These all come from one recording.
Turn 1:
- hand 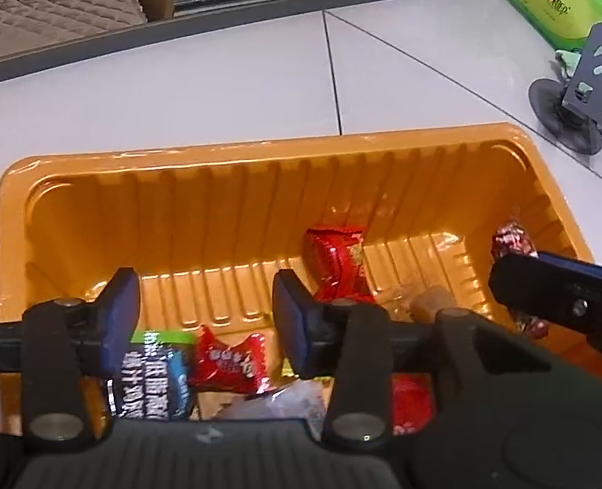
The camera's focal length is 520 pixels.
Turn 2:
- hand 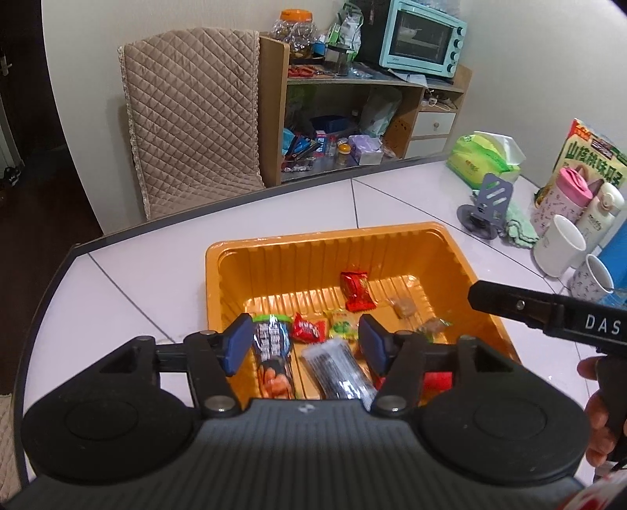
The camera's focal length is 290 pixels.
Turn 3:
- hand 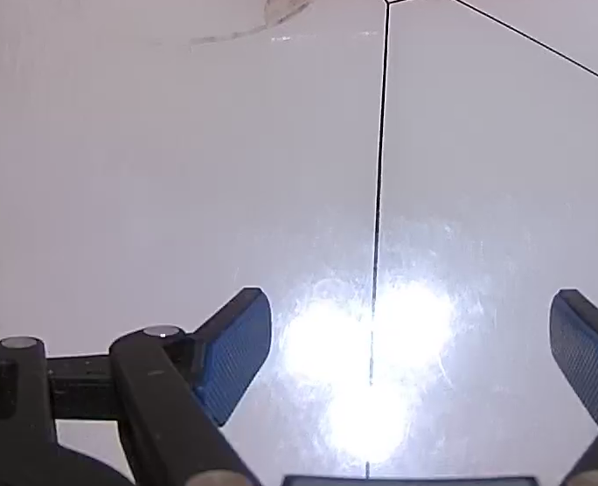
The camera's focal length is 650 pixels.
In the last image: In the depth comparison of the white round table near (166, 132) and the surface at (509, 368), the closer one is the surface at (509, 368).
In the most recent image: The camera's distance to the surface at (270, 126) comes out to 38.9 cm.
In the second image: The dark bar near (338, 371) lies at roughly 24.6 cm from the camera.
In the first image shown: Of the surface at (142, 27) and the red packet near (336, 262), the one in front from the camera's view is the red packet near (336, 262).
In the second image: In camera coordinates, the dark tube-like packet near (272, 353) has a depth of 25.5 cm.
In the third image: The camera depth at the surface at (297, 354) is 32.5 cm.
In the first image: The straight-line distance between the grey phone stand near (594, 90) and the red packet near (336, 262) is 27.9 cm.
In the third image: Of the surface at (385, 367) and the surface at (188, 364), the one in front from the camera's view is the surface at (188, 364).
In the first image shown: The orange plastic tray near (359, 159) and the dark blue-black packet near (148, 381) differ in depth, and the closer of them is the dark blue-black packet.
